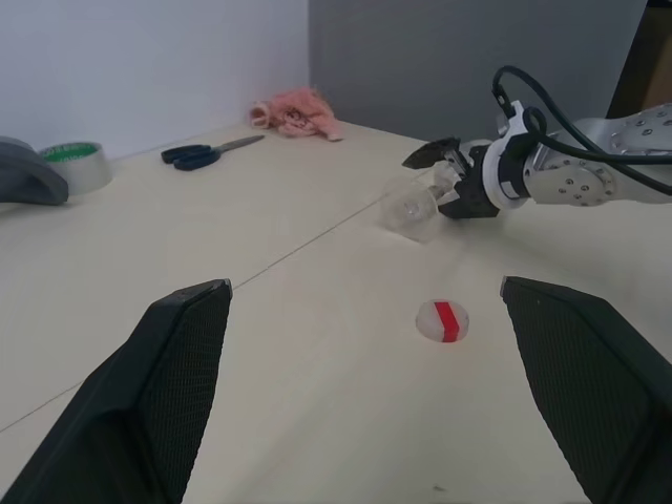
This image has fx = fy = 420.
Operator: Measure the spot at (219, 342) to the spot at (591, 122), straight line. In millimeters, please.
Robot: 337
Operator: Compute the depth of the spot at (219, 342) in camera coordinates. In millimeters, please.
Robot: 95
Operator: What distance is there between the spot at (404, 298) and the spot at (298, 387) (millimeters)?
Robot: 132
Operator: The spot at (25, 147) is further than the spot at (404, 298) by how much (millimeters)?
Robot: 82
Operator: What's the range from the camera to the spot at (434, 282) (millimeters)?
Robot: 387
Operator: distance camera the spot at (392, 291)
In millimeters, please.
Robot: 377
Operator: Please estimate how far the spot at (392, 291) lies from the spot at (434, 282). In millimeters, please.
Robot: 43
